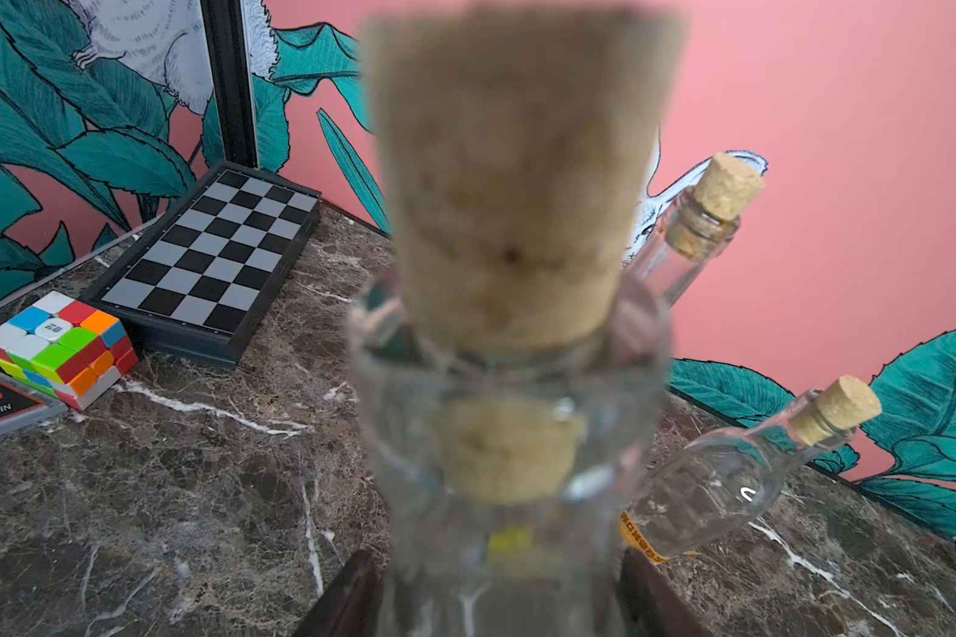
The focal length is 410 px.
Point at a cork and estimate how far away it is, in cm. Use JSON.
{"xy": [845, 404], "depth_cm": 20.7}
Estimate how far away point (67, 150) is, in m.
0.406
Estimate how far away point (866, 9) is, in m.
0.331
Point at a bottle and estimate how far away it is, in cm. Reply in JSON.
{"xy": [716, 485], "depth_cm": 25.9}
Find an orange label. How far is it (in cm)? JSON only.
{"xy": [630, 531], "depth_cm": 31.9}
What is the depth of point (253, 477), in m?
0.349
